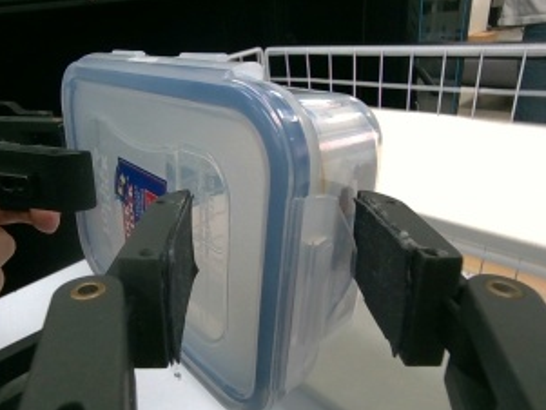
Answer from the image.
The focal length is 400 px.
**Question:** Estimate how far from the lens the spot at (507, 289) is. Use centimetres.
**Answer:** Roughly 7.0 centimetres

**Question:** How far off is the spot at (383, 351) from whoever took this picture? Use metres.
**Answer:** Roughly 0.345 metres

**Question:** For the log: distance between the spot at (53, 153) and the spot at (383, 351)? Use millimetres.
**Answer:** Roughly 307 millimetres

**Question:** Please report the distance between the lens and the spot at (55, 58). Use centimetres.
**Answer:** Roughly 99.7 centimetres

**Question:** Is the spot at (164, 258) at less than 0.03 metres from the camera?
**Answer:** No

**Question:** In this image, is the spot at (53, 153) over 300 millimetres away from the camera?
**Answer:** No

